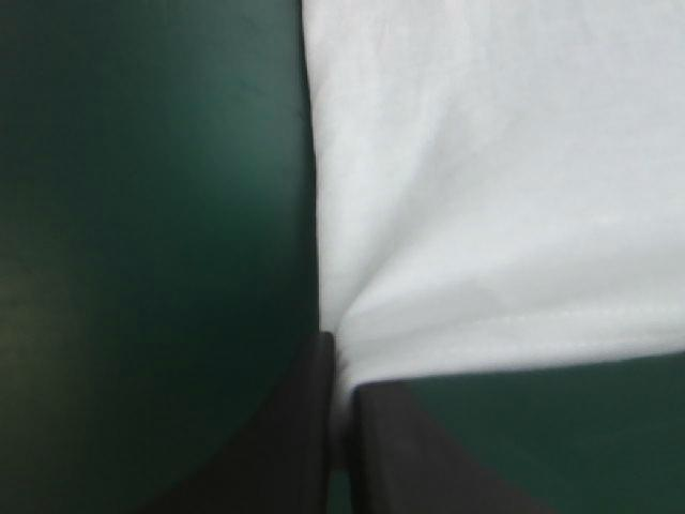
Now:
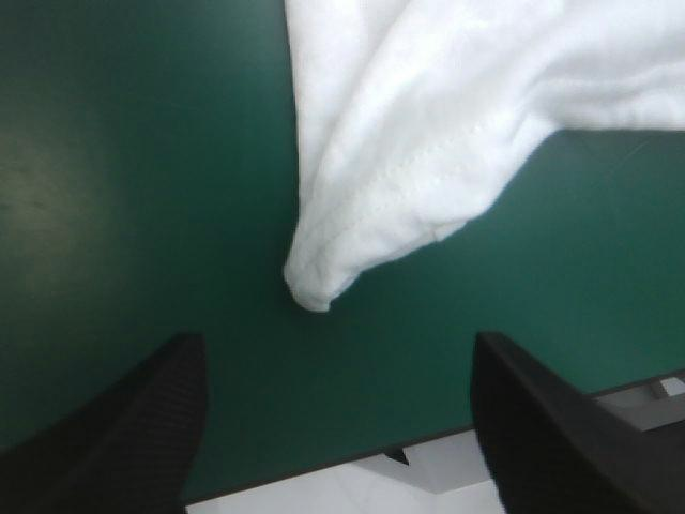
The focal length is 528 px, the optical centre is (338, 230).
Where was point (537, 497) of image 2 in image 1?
on the gripper
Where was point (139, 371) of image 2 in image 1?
on the gripper
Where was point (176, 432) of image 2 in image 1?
on the gripper
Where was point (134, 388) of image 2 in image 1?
on the gripper
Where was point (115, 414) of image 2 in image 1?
on the gripper
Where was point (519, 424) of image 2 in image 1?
on the gripper
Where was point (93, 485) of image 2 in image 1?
on the gripper
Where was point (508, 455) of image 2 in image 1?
on the gripper
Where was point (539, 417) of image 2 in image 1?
on the gripper
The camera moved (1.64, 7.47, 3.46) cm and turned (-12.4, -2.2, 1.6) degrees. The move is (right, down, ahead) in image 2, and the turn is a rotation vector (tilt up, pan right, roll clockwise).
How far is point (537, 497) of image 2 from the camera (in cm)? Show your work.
Match in image 1: it moves with the camera, so can't triangulate
Depth by eye ≈ 8.7 cm
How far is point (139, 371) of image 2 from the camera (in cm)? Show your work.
Match in image 1: it moves with the camera, so can't triangulate
Depth by eye ≈ 9.7 cm
